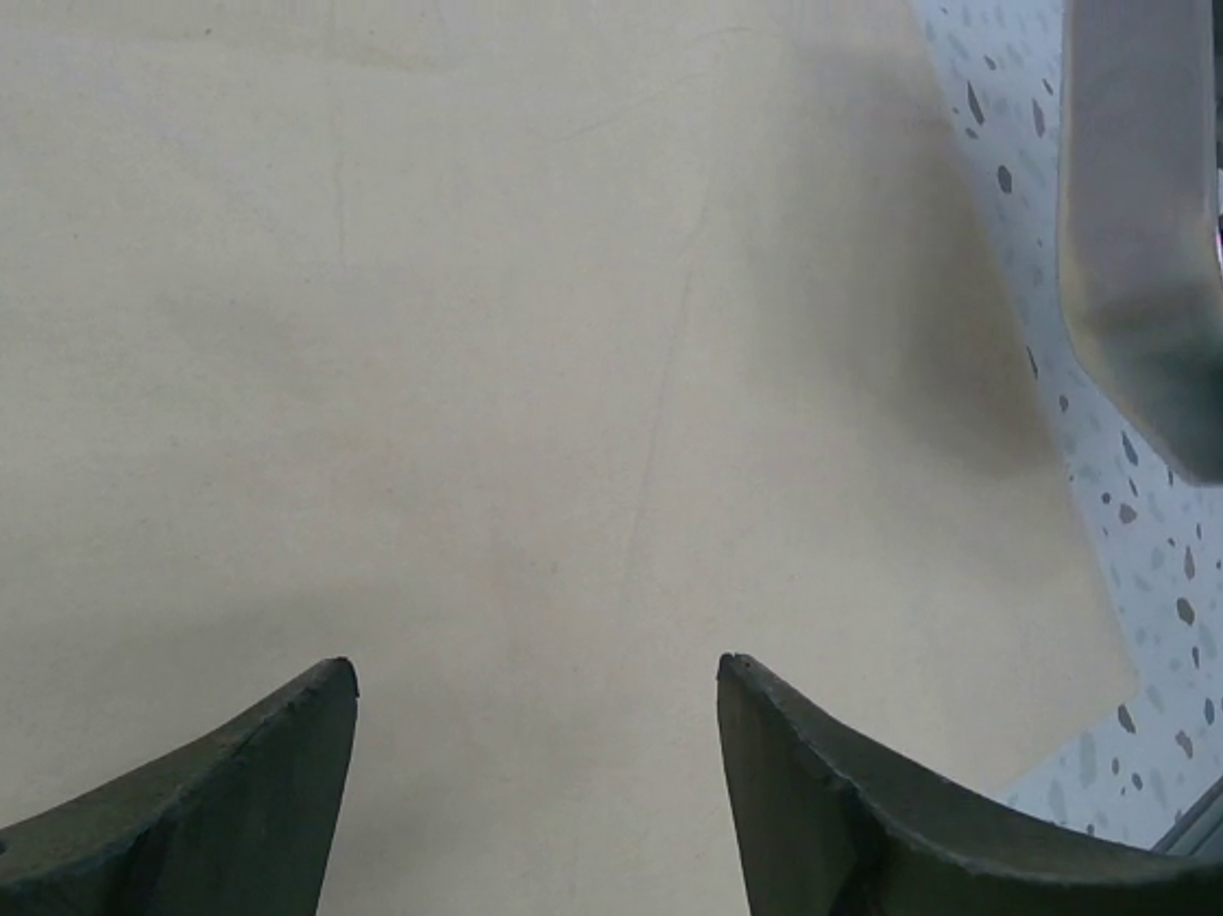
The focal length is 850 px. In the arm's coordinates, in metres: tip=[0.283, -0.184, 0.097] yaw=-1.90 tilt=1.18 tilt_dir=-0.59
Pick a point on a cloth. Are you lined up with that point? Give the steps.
Cloth: pixel (528, 350)
Spot straight below the gripper: (378, 699)
Gap right in the image ≈ 0.041 m
Gap up in the image ≈ 0.108 m
Image right, in the arm's axes = (cos(yaw), sin(yaw)) = (cos(-1.90), sin(-1.90)) = (-0.323, -0.946)
Image up, in the arm's axes = (-sin(yaw), cos(yaw)) = (0.946, -0.323)
Move = gap right × image right + gap up × image up = 0.041 × (-0.323, -0.946) + 0.108 × (0.946, -0.323) = (0.089, -0.074) m
New position = tip + move = (0.283, -0.184) + (0.089, -0.074) = (0.372, -0.258) m
Distance to move = √(0.089² + (-0.074)²) = 0.116 m
Lined up (within 0.02 m)? 0.116 ≥ 0.02, so no
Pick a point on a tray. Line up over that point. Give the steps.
Tray: pixel (1158, 238)
Spot straight below the gripper: (378, 699)
Gap right in the image ≈ 0.193 m
Gap up in the image ≈ 0.136 m
Image right, in the arm's axes = (cos(yaw), sin(yaw)) = (cos(-1.90), sin(-1.90)) = (-0.323, -0.946)
Image up, in the arm's axes = (-sin(yaw), cos(yaw)) = (0.946, -0.323)
Move = gap right × image right + gap up × image up = 0.193 × (-0.323, -0.946) + 0.136 × (0.946, -0.323) = (0.066, -0.227) m
New position = tip + move = (0.283, -0.184) + (0.066, -0.227) = (0.349, -0.411) m
Distance to move = √(0.066² + (-0.227)²) = 0.236 m
Lined up before moving (within 0.02 m)? 0.236 ≥ 0.02, so no
